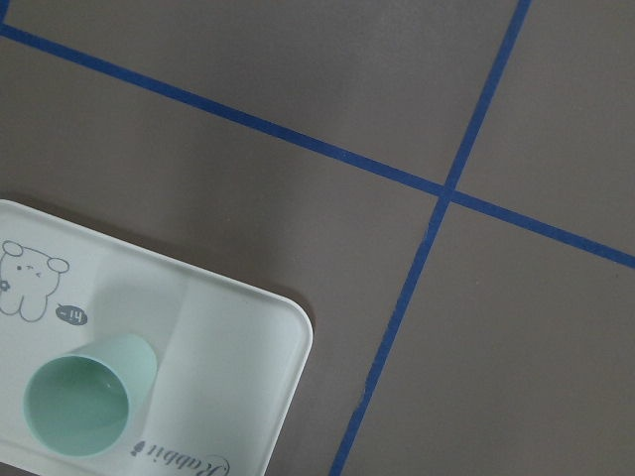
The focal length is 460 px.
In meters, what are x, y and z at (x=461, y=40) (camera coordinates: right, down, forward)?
(0.119, -0.162, 0.377)

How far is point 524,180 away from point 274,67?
0.231m

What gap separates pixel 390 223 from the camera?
15.41 inches

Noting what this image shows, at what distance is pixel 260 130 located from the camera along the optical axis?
15.11 inches

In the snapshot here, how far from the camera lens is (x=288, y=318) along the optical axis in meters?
0.395

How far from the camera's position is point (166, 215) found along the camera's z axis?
391mm

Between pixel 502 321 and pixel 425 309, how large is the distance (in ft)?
0.225

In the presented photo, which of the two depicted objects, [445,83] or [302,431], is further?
[302,431]

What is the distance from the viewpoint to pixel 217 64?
0.379 metres

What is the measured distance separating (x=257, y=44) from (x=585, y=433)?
446 millimetres

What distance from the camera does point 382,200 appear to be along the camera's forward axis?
0.390 metres

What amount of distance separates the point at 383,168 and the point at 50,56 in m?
0.293

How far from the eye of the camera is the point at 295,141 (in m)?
0.385

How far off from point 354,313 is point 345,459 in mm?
134

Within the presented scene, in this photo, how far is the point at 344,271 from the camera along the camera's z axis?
395 mm

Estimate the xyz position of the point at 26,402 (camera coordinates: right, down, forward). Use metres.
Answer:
(-0.207, 0.118, 0.323)

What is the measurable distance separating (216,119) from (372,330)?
0.225 m

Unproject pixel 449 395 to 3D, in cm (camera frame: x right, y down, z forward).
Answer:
(11.7, 14.1, 40.6)

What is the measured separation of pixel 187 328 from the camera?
1.302 feet
